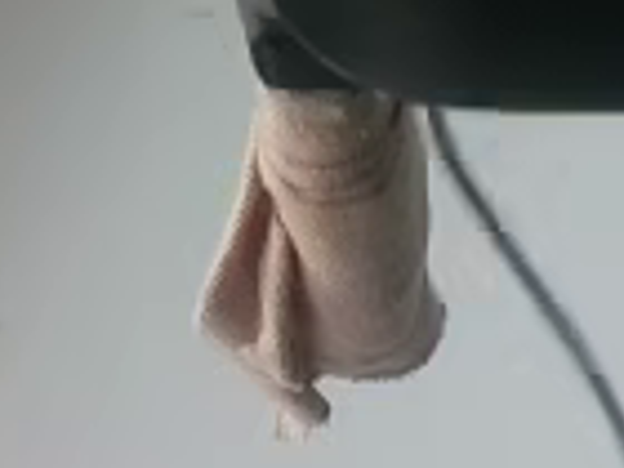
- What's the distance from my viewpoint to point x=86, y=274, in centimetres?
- Around 134.8 centimetres
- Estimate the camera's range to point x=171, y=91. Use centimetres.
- Around 143.8 centimetres
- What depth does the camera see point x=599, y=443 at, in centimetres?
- Around 105.9 centimetres
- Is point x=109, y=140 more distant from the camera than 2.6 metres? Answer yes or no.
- No
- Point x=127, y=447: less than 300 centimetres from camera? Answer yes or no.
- Yes
